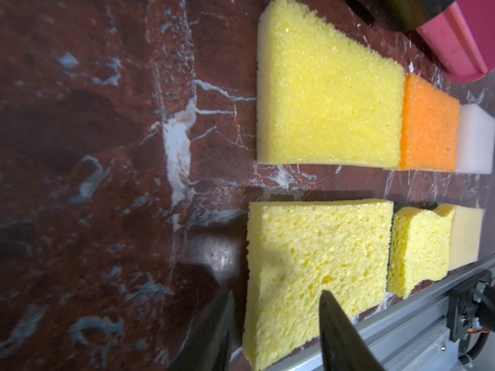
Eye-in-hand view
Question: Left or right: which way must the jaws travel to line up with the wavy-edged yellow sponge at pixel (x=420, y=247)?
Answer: right

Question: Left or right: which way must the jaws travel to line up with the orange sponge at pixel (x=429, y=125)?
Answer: right

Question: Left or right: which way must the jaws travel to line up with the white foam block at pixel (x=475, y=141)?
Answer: right

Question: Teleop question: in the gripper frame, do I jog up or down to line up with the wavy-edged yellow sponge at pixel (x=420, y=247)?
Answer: down

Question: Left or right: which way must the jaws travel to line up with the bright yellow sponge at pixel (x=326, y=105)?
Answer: right

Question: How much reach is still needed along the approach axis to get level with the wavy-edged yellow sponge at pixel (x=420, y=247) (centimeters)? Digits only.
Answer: 7.9

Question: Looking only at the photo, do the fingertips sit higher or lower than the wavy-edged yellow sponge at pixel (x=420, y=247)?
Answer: lower

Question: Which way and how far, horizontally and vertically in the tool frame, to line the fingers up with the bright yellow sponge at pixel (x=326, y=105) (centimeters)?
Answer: 2.8 right, 7.3 up

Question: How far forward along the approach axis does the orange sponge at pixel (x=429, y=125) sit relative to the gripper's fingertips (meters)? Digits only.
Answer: 0.124

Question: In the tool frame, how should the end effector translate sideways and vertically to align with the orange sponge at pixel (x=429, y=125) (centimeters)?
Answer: 13.6 right, 4.9 up

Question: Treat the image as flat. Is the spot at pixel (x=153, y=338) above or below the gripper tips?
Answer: below

